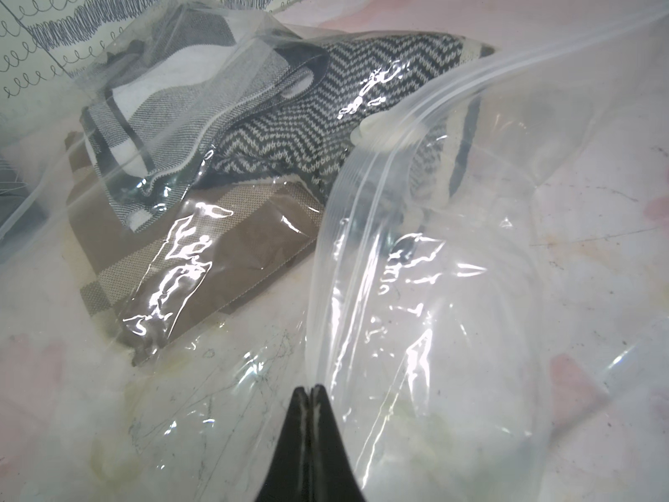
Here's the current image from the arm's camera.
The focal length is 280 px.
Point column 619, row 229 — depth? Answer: 24.6 cm.
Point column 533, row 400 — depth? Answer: 20.6 cm.
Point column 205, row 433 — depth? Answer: 20.8 cm.
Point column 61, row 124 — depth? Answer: 36.1 cm.
